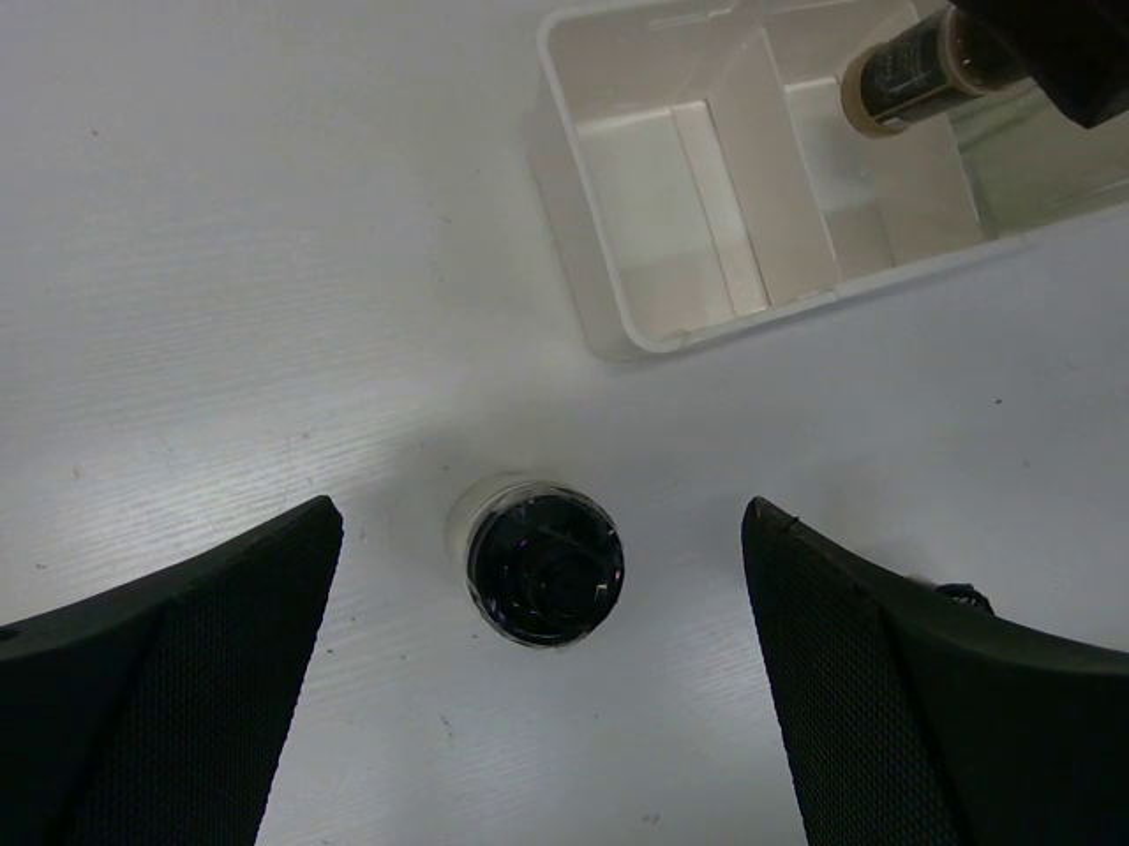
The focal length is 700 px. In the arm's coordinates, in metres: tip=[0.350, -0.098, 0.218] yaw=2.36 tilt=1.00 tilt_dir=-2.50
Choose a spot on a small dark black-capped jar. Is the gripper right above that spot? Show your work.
Small dark black-capped jar: pixel (535, 547)
Where the gripper would land: (485, 503)
Error right in the image ≈ 0.016 m
Error up in the image ≈ -0.014 m
Image right, in the arm's axes = (cos(yaw), sin(yaw)) = (cos(2.36), sin(2.36)) = (-0.710, 0.704)
Image up, in the arm's axes = (-sin(yaw), cos(yaw)) = (-0.704, -0.710)
Move = error right × image right + error up × image up = 0.016 × (-0.710, 0.704) + (-0.014) × (-0.704, -0.710) = (-0.002, 0.021) m
Goal = tip + move = (0.350, -0.098) + (-0.002, 0.021) = (0.348, -0.077) m
Length of the move = √((-0.002)² + 0.021²) = 0.021 m
Lined up (within 0.02 m)? 0.021 ≥ 0.02, so no
